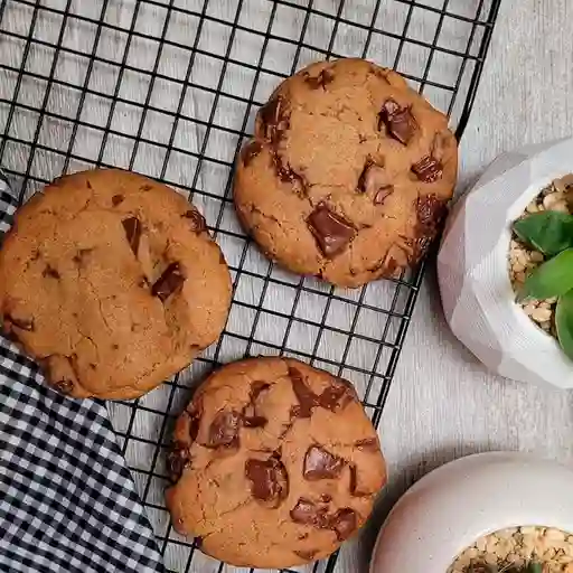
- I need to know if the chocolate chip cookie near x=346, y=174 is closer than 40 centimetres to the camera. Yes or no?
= no
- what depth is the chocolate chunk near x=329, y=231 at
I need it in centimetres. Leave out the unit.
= 63
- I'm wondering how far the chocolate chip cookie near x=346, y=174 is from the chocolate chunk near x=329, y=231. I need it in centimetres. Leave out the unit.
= 3
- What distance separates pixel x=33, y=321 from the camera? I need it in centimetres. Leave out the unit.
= 61
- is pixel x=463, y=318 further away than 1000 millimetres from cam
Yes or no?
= no
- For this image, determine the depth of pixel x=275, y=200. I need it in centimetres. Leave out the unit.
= 63
